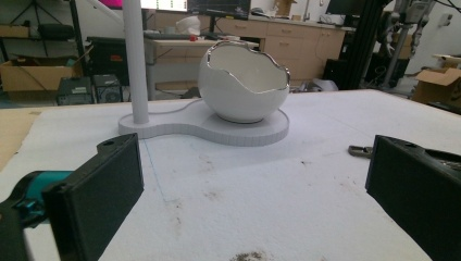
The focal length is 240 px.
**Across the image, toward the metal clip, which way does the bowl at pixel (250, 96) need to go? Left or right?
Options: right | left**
right

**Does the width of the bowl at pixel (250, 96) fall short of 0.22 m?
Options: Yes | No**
Yes

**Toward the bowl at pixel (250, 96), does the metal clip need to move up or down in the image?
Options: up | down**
up

